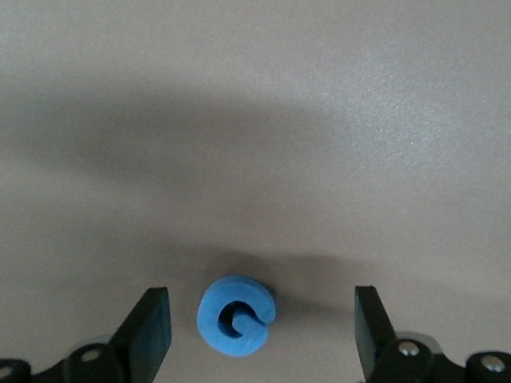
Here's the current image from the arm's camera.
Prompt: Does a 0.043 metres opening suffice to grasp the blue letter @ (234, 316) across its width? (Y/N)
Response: Y.

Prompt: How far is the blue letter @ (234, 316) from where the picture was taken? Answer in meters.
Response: 0.177 metres.

